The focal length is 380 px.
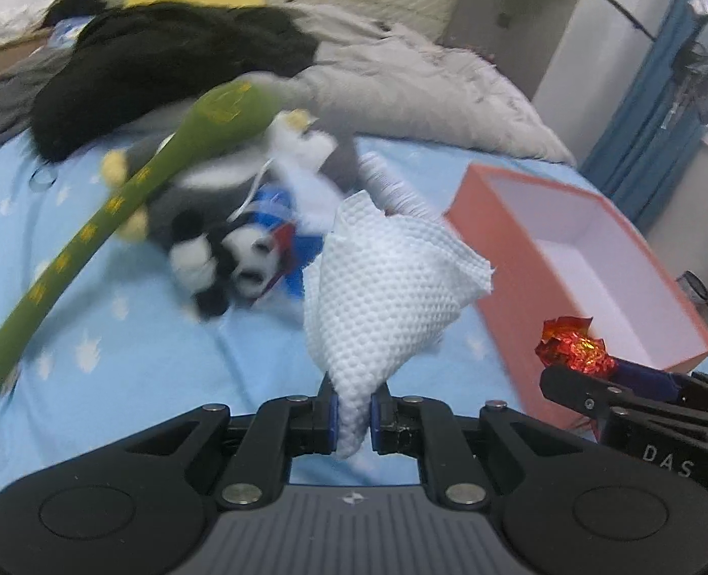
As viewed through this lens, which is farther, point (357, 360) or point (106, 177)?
point (106, 177)

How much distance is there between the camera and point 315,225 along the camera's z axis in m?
0.322

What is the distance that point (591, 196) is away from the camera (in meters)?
0.555

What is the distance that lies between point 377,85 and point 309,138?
12.62 inches

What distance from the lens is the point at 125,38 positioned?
0.426m

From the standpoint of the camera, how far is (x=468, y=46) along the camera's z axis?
179.0cm

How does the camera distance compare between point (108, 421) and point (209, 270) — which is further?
point (209, 270)

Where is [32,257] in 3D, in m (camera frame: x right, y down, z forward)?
(-0.373, -0.037, 0.322)

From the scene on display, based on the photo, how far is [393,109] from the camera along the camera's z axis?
2.144ft

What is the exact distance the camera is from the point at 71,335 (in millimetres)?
286

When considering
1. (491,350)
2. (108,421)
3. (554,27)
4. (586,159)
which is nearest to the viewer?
(108,421)

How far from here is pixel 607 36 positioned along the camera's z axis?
1.387 meters

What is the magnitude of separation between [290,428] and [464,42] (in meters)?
2.293

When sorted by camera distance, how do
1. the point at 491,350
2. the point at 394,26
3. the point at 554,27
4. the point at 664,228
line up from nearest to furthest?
the point at 491,350, the point at 394,26, the point at 554,27, the point at 664,228

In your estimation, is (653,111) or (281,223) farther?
(653,111)

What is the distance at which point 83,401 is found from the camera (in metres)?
0.251

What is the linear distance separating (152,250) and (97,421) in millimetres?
201

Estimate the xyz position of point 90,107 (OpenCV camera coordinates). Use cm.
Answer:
(-39.6, -27.3, 42.1)

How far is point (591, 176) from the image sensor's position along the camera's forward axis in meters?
2.135

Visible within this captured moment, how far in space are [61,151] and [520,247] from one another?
0.660 metres

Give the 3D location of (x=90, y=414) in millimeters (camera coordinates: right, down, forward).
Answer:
(-218, 104, 246)

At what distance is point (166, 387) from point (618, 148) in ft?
8.724

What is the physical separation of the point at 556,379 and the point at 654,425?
6.9cm
